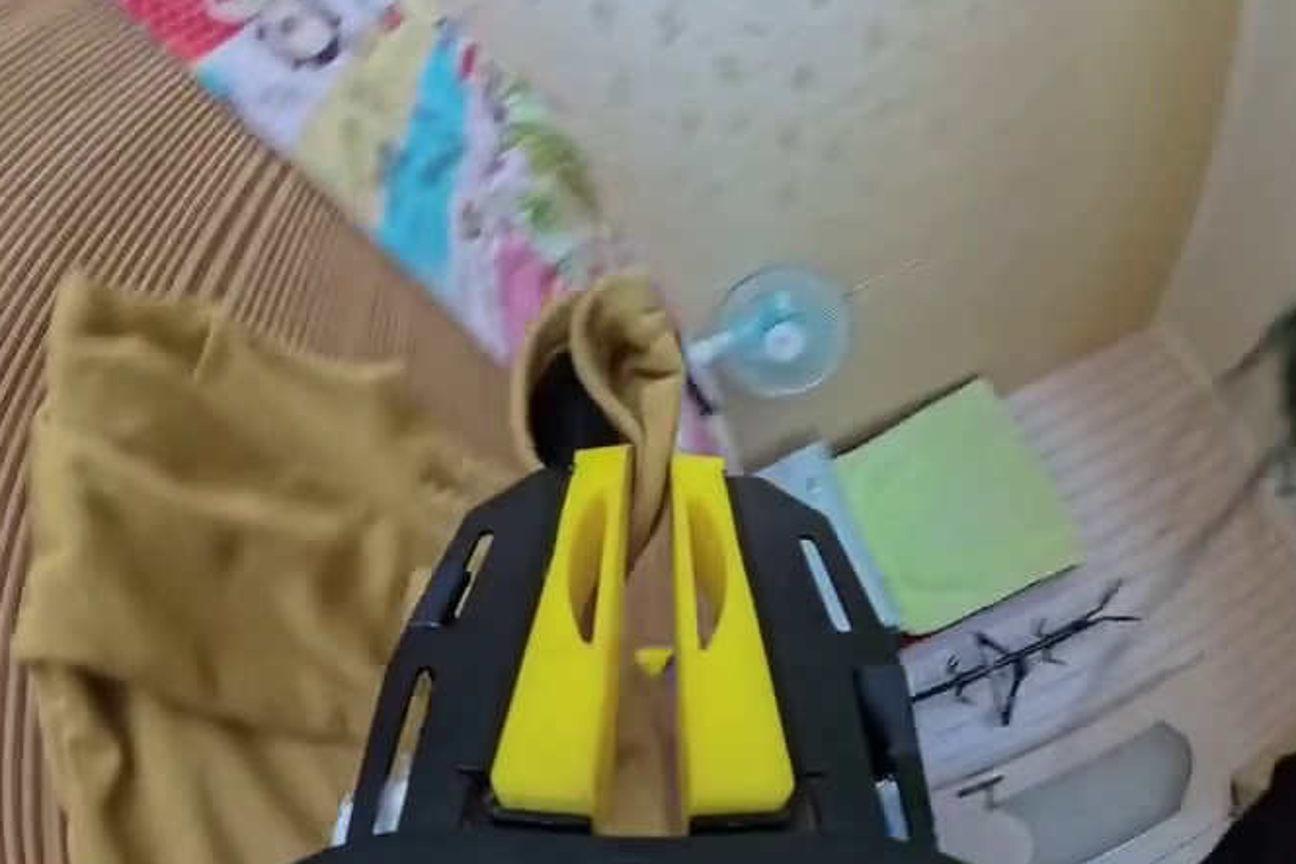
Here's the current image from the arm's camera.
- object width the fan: 0.39 meters
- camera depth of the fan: 1.50 meters
